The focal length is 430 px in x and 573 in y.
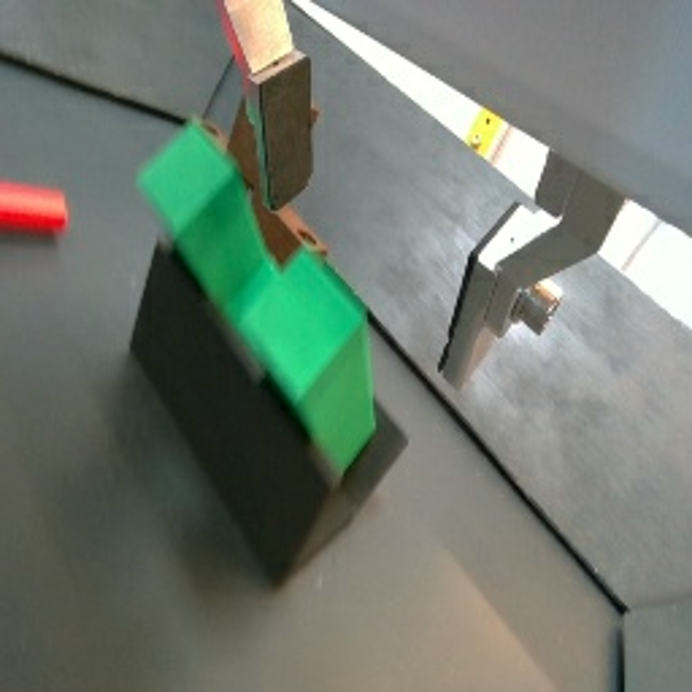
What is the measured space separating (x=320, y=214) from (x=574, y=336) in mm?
262

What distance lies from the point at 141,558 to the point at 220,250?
0.094 metres

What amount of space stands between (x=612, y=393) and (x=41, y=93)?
1.692 ft

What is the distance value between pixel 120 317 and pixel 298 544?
0.451 ft

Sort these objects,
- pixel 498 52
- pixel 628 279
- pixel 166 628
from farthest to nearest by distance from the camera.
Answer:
pixel 628 279, pixel 166 628, pixel 498 52

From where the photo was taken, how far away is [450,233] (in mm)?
427

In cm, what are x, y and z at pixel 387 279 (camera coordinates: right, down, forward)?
(4.9, -5.1, 41.3)

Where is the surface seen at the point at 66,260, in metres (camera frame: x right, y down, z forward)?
(-0.149, -0.036, 0.231)

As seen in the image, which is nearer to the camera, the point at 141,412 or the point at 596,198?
the point at 596,198

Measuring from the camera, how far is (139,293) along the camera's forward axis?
247 millimetres

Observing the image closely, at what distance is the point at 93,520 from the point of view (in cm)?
15.0

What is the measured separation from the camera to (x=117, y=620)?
0.439 feet

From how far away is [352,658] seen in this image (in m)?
0.169

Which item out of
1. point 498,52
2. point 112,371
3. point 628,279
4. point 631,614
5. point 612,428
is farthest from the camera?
point 628,279

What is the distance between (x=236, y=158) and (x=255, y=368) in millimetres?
263

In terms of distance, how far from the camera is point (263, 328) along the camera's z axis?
14.0cm

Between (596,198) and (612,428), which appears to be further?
(612,428)

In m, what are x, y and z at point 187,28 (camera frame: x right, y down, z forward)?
(-0.172, -0.276, 0.481)

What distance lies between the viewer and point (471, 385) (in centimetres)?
36.8

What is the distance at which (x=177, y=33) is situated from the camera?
46.9 centimetres

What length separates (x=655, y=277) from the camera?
53.1 centimetres

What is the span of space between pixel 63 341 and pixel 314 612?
0.478 feet

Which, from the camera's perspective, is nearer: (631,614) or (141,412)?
(141,412)
